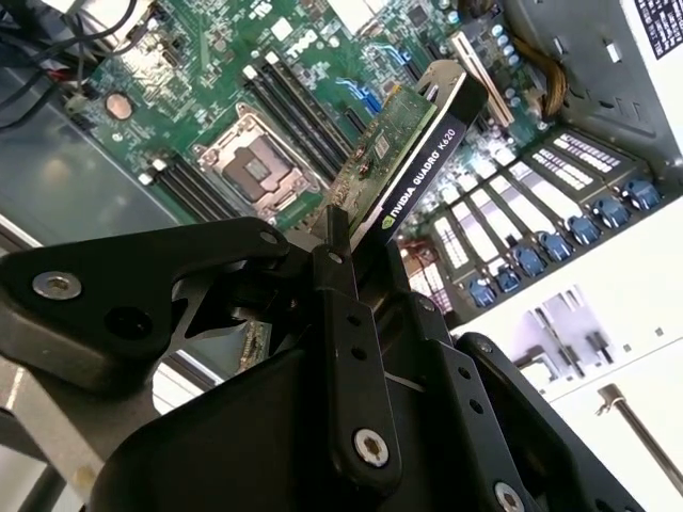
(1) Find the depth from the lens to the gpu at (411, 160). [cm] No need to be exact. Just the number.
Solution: 13
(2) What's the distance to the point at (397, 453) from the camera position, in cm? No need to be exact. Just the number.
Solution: 7
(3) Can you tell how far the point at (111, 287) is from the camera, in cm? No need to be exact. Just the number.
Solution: 7
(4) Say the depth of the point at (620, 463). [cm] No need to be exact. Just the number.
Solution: 69
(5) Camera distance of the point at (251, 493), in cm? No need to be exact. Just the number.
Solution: 6
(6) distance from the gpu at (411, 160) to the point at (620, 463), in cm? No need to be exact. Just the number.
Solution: 81
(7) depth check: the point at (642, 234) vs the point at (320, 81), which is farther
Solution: point at (320, 81)
